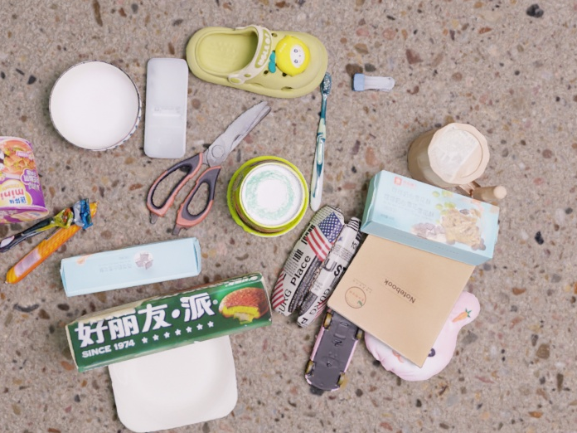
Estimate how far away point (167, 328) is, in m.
0.910
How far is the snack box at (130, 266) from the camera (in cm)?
99.5
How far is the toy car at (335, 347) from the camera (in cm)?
102.3
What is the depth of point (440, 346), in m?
0.994
